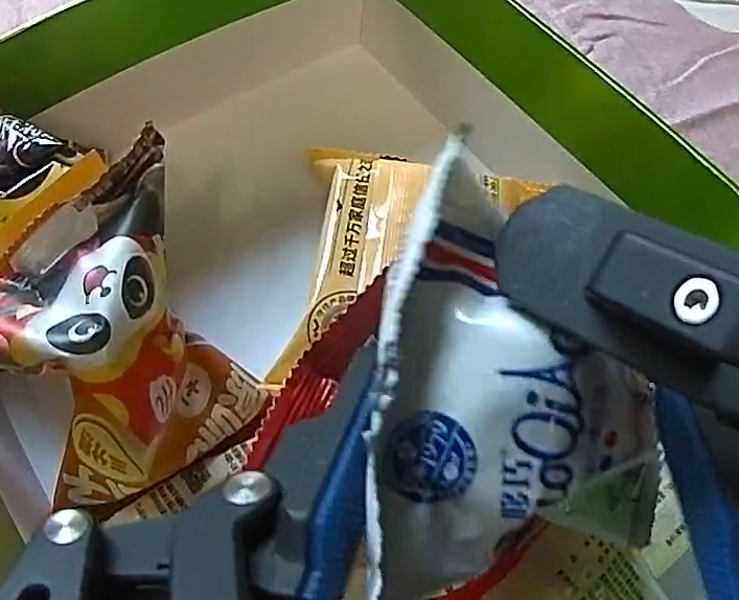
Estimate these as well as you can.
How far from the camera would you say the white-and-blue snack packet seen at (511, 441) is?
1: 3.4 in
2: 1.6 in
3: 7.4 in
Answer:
1
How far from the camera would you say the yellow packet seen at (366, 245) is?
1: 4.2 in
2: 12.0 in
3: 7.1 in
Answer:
3
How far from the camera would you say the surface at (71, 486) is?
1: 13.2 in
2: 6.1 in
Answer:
2
